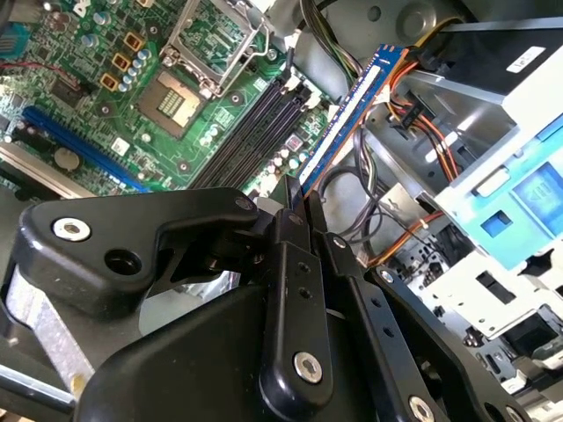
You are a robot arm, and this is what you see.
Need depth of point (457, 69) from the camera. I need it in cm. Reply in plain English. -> In camera coordinates, point (457, 69) has a depth of 18.9 centimeters.
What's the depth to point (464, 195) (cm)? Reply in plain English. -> Looking through the camera, point (464, 195) is about 15.9 centimeters away.
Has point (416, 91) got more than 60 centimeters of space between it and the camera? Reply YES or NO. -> NO.
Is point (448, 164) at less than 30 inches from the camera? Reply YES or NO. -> YES.
